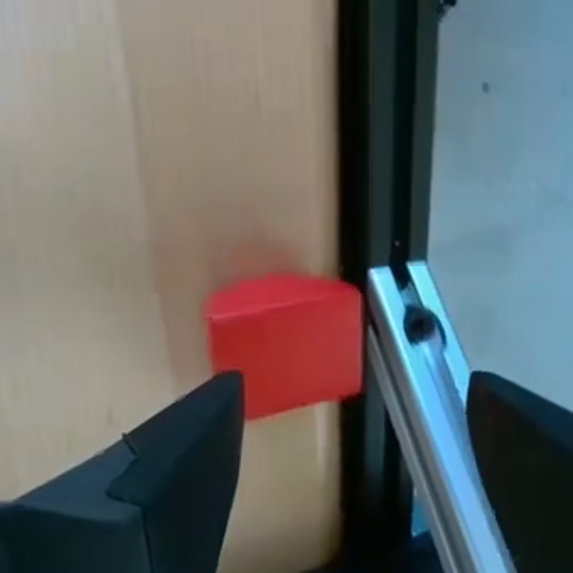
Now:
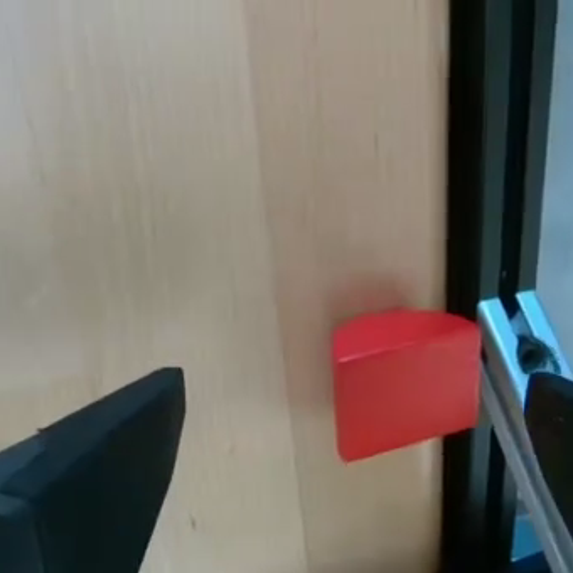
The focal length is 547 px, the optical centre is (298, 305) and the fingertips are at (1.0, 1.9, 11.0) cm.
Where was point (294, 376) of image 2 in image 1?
[176, 339]
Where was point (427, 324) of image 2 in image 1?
[309, 288]
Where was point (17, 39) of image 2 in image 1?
out of view
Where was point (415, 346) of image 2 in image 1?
[296, 309]
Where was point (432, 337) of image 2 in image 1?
[314, 301]
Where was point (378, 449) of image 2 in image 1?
[263, 412]
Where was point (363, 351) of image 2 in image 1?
[240, 311]
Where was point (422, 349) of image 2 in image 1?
[304, 313]
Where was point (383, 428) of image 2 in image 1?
[267, 391]
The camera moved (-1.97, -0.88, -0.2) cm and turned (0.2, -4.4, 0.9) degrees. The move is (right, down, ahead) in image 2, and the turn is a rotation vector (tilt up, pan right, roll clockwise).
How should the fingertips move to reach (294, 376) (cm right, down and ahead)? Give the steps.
Same point in image 1: (176, 339)
Lens distortion: small
Without the rotation = (176, 339) rotated by (-0.2, 4.4, -0.9) degrees = (220, 342)
Parallax in x = 220 − 294 = -74 px
Pixels from centre = 220 − 298 = -78 px
Depth = (focal length × move right − pixels from centre × move ahead) / parallax = (547 × (-1.97) − (-78) × (-0.2)) / (-74) = (-1077.59 − 15.6) / (-74) = -1093.19 / (-74) = 14.8 cm
Right of the camera = (x − centre x) × depth / focal length = (294 − 298) × 14.8 / 547 = -0.1 cm
Down from the camera = (y − centre y) × depth / focal length = (376 − 305) × 14.8 / 547 = 1.9 cm
From the fingertips = (right, down, depth) − fingertips = (-0.1, 1.9, 14.8) − (1.0, 1.9, 11.0) = (-1.1, 0.0, 3.8) cm
Between the fingers? no
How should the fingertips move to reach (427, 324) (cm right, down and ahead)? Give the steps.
Same point in image 1: (309, 288)
Lens distortion: small
Without the rotation = (309, 288) rotated by (-0.2, 4.4, -0.9) degrees = (351, 289)
Parallax in x = 351 − 427 = -76 px
Pixels from centre = 351 − 298 = 53 px
Depth = (focal length × move right − pixels from centre × move ahead) / parallax = (547 × (-1.97) − 53 × (-0.2)) / (-76) = (-1077.59 − (-10.6)) / (-76) = -1066.99 / (-76) = 14.0 cm
Right of the camera = (x − centre x) × depth / focal length = (427 − 298) × 14.0 / 547 = 3.3 cm
Down from the camera = (y − centre y) × depth / focal length = (324 − 305) × 14.0 / 547 = 0.5 cm
From the fingertips = (right, down, depth) − fingertips = (3.3, 0.5, 14.0) − (1.0, 1.9, 11.0) = (2.3, -1.4, 3.0) cm
Between the fingers? no
